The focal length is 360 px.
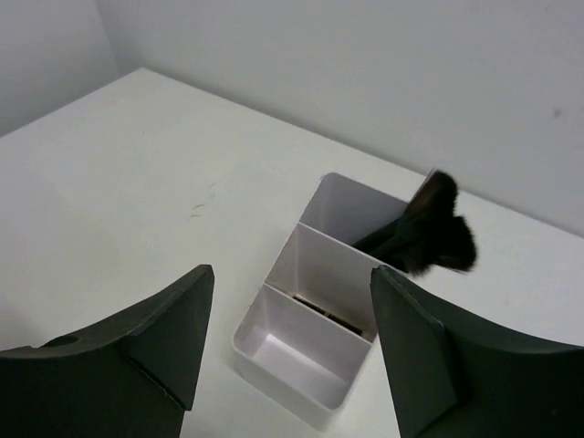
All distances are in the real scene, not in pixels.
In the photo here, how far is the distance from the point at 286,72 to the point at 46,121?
0.39 meters

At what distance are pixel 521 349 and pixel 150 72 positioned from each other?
0.77 m

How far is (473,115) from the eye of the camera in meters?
0.42

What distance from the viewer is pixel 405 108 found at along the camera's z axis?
45.9 cm

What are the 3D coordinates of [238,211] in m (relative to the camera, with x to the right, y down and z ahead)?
(-0.075, -0.015, 0.448)

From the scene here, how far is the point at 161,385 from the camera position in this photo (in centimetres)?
9.3

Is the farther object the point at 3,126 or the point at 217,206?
the point at 3,126

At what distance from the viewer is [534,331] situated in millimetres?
349

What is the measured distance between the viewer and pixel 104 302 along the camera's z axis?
361 mm

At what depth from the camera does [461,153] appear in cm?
45.4

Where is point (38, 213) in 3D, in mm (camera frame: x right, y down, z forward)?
(-321, -13, 438)

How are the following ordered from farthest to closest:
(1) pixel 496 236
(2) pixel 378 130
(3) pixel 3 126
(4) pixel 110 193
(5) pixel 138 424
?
(3) pixel 3 126
(2) pixel 378 130
(4) pixel 110 193
(1) pixel 496 236
(5) pixel 138 424

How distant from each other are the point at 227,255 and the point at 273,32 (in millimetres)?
319

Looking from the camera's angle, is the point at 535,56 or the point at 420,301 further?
the point at 535,56

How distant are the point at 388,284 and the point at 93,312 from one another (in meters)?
0.33

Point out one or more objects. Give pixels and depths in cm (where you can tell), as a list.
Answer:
- lipstick (319, 309)
- brushes (429, 228): 22.8 cm
- white box (301, 351): 32.7 cm

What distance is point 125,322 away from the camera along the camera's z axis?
0.09 metres

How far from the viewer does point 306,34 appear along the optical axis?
18.57 inches
